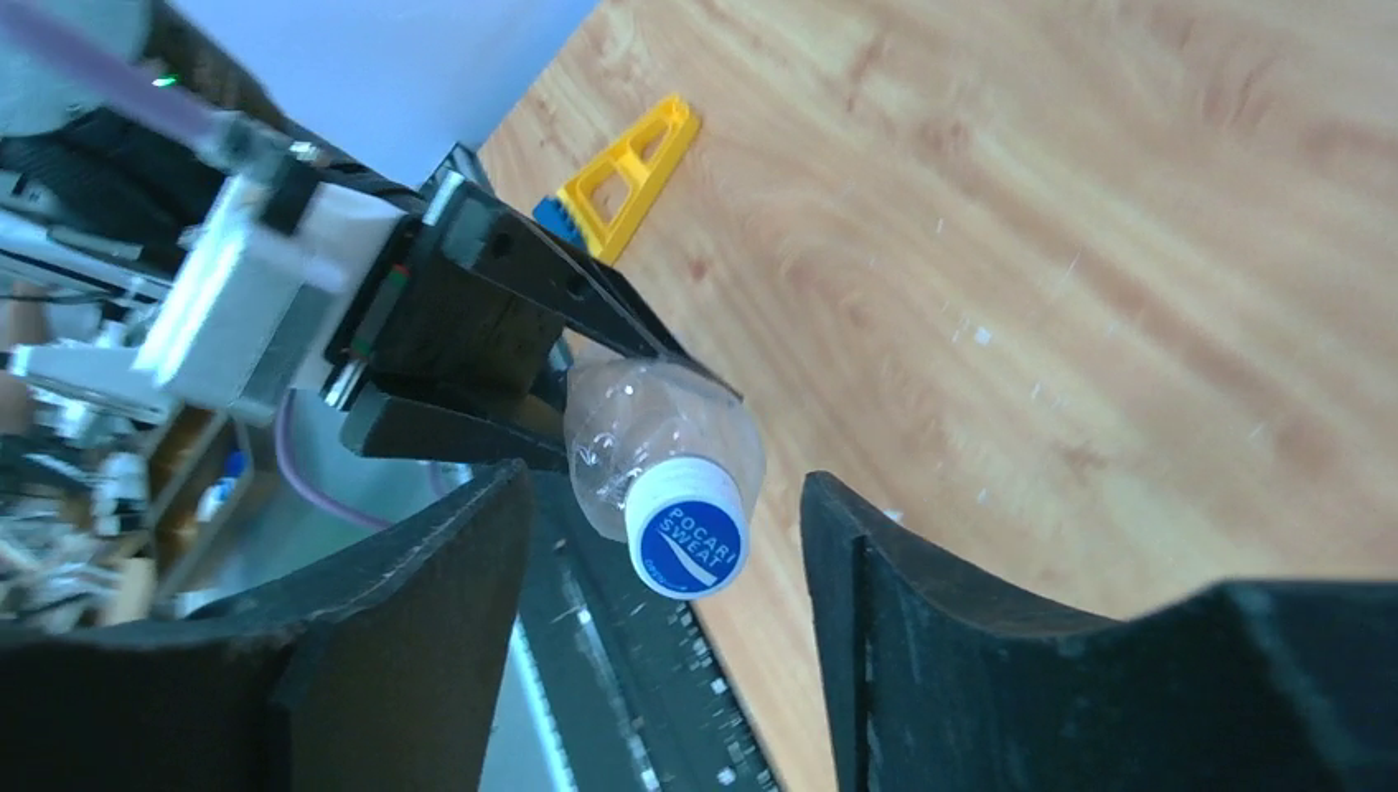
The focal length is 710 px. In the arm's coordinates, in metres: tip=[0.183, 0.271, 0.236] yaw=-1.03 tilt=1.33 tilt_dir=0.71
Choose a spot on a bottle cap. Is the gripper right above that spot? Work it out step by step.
Bottle cap: pixel (686, 523)
Going straight down, the gripper lands at: (731, 502)
Offset right in the picture ≈ -0.010 m
Offset up in the picture ≈ -0.005 m
Picture right, in the arm's axes = (cos(yaw), sin(yaw)) = (cos(-1.03), sin(-1.03)) = (0.515, -0.857)
Picture up, in the arm's axes = (-sin(yaw), cos(yaw)) = (0.857, 0.515)
Move = offset right × picture right + offset up × picture up = -0.010 × (0.515, -0.857) + (-0.005) × (0.857, 0.515) = (-0.009, 0.006) m
Goal = tip + move = (0.183, 0.271) + (-0.009, 0.006) = (0.174, 0.277) m
Length of the move = √((-0.009)² + 0.006²) = 0.011 m
Lined up (within 0.02 m)? 0.011 < 0.02, so yes
